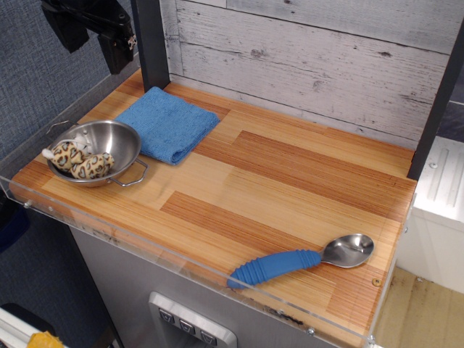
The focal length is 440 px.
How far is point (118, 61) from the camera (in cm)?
38.8
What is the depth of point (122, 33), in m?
0.371
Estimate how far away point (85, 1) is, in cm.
35.3
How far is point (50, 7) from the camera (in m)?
0.382
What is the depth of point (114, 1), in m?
0.364
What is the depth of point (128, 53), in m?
0.408
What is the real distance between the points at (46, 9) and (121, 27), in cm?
7.9
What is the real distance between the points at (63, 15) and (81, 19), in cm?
2.5
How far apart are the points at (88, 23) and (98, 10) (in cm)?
2.6
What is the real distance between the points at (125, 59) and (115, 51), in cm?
3.3
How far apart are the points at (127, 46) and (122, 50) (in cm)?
2.9
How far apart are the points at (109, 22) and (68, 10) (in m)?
0.039
